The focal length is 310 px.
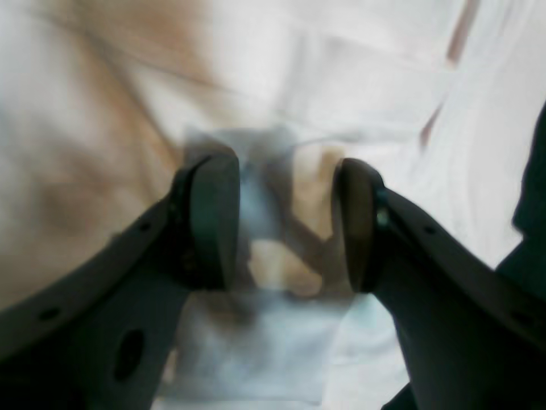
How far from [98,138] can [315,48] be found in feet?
0.267

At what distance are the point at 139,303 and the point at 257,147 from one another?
6.5 centimetres

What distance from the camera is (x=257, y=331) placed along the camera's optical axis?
0.143 m

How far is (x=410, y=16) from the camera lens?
0.101 m

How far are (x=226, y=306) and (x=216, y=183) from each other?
0.242 ft

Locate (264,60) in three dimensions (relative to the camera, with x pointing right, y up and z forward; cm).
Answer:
(-0.3, 4.9, 10.5)

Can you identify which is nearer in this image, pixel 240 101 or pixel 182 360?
pixel 240 101

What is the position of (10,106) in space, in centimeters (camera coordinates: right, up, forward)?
(-8.8, 3.3, 10.8)

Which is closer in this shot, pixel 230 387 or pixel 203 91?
pixel 203 91

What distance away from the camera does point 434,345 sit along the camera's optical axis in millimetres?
68

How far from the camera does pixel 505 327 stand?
0.163 feet

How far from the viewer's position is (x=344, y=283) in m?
0.135

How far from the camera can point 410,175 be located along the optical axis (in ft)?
0.391

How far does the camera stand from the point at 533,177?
0.120m

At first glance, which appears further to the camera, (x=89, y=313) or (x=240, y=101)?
(x=240, y=101)

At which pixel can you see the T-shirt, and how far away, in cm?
[64,114], 10.9 cm

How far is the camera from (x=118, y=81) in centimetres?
10.6

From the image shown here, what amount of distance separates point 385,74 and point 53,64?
0.362 feet
